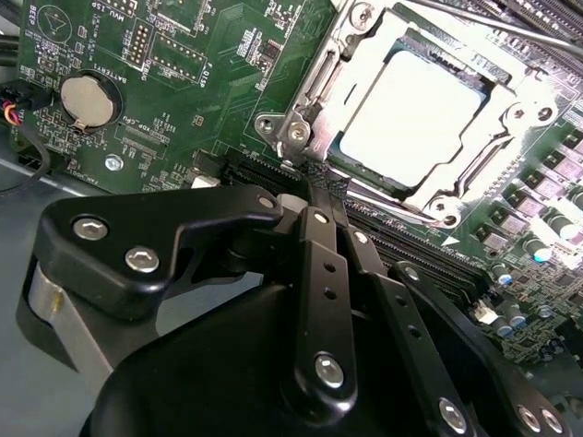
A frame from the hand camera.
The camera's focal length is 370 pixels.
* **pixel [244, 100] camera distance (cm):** 14.4
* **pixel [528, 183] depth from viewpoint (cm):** 15.5
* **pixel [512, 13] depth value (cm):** 12.3
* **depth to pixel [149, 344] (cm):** 6.4
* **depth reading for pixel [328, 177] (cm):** 15.0
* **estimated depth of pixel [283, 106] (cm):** 14.4
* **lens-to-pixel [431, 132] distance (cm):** 14.0
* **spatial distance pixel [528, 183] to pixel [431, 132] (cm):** 5.3
